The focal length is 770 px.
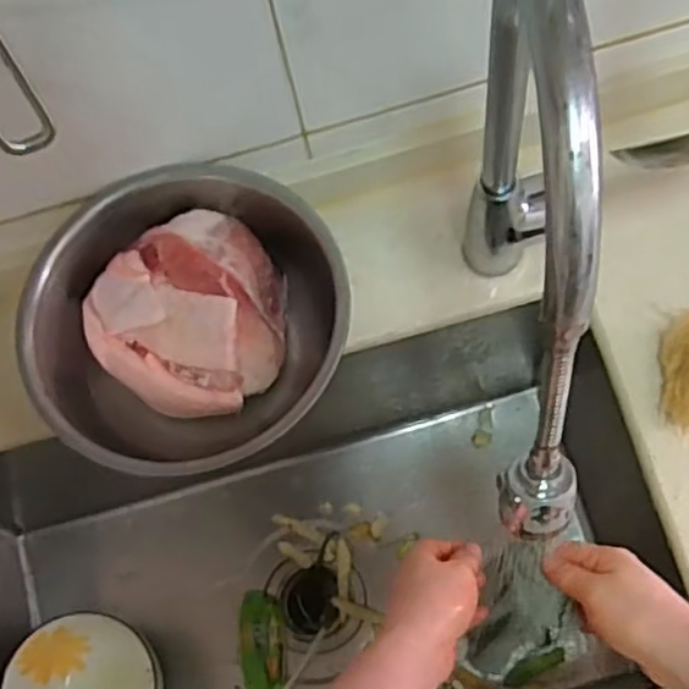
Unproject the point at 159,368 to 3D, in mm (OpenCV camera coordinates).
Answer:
(-141, 22, 604)

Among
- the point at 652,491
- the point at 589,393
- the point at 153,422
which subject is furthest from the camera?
the point at 589,393

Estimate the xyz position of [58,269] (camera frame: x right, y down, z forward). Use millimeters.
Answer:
(-216, -51, 621)

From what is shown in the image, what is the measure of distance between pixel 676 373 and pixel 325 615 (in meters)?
0.447

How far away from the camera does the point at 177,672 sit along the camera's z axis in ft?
2.569

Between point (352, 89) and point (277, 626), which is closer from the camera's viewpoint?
point (352, 89)

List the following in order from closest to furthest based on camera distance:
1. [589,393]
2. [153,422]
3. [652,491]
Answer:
[652,491] < [153,422] < [589,393]

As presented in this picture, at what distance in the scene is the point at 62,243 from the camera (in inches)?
24.52

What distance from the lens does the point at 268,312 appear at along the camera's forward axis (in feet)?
2.093

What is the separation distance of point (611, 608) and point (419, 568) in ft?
0.409

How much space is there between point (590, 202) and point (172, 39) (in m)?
0.378

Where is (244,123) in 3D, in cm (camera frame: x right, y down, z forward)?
(-8.1, -17.5, 70.0)

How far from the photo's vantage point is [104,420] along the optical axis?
2.061 feet

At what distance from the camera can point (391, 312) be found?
0.689 meters

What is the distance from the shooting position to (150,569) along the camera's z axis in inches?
32.39

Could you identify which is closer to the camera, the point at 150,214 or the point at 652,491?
the point at 652,491

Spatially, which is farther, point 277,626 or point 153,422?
point 277,626

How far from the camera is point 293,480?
851 mm

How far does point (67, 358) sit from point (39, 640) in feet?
1.038

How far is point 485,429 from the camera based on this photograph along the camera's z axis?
857mm

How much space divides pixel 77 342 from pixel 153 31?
0.228 metres

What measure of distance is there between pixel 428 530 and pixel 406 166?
1.258 feet

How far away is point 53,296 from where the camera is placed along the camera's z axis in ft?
2.035
